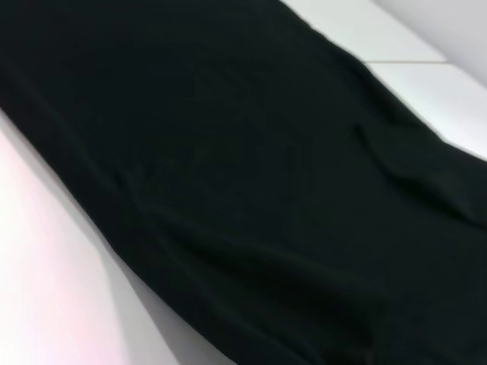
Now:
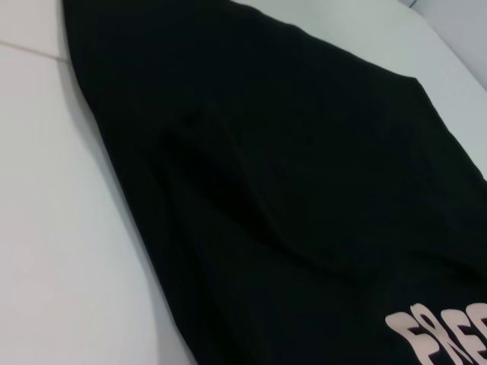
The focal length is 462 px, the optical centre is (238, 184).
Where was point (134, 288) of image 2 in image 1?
[66, 213]
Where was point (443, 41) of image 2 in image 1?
out of view
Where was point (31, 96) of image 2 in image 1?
out of view
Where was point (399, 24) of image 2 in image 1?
out of view
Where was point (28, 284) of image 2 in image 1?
out of view
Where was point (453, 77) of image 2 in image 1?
out of view
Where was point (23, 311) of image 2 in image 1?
out of view
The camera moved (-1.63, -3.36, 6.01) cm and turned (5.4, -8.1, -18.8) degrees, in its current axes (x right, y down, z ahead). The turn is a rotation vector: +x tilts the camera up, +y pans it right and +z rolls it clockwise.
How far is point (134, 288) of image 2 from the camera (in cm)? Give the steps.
Match in image 1: (66, 213)
Lens distortion: small
With the camera's turn undone = (66, 213) rotated by (-5.4, 8.1, 18.8) degrees = (128, 209)
Disparity in y = 209 - 288 = -79 px
Pixels from centre = 209 - 184 = 25 px
Depth = (focal length * move down - pixels from centre * move ahead) / disparity = (462 * (-3.36) - 25 * 6.01) / (-79) = (-1552.32 - 150.25) / (-79) = -1702.57 / (-79) = 21.6 cm
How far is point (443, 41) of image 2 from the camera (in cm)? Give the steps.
Match in image 1: out of view, so can't triangulate
Depth ≈ 101.4 cm
